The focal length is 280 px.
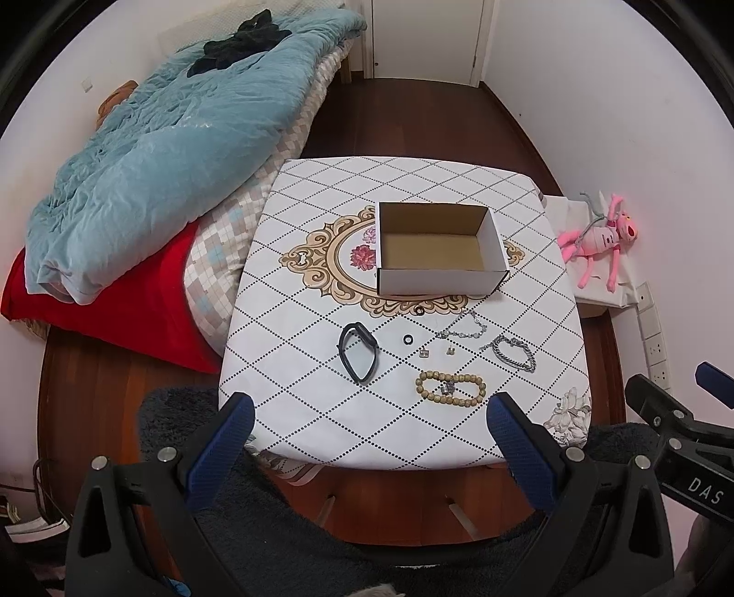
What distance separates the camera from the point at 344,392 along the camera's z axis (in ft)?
1.158

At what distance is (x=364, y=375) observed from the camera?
36.2 cm

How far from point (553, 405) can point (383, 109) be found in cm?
176.7

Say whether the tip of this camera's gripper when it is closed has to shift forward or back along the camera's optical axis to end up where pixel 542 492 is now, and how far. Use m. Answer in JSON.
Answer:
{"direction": "back", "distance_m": 0.071}

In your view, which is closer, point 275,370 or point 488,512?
point 275,370

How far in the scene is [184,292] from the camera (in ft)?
1.272

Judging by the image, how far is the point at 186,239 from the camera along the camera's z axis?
0.394 m

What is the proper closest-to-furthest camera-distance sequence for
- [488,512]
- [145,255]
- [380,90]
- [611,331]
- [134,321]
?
[145,255], [134,321], [488,512], [611,331], [380,90]

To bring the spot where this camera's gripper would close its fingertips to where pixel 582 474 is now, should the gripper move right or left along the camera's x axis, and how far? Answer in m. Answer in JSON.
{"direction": "right", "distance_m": 0.061}

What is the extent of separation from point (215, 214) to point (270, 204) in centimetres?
10.9

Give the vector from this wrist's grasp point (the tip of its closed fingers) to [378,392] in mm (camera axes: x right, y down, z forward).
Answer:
(12, 69, 222)

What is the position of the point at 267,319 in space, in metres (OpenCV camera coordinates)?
(-0.150, 0.012, 0.395)

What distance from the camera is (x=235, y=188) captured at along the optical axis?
462mm

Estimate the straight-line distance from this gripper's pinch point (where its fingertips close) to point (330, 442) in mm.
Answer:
241

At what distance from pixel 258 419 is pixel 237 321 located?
15.1 cm

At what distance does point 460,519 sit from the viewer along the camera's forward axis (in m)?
0.518

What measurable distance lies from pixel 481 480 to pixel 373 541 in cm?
36.0

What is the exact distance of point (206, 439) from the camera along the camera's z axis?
74 millimetres

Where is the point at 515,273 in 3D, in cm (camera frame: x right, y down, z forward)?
(24.2, -6.3, 42.1)

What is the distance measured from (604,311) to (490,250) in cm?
74.8

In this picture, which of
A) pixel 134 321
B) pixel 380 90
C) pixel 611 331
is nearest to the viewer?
pixel 134 321

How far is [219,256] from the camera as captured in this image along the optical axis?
0.420 meters

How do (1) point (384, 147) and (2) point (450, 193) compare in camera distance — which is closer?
(2) point (450, 193)

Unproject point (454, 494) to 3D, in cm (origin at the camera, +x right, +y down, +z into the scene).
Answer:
(24.2, 52.0, 65.3)

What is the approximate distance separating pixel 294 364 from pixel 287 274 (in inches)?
5.64

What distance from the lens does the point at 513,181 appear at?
0.515 meters

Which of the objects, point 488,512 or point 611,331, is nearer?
point 488,512
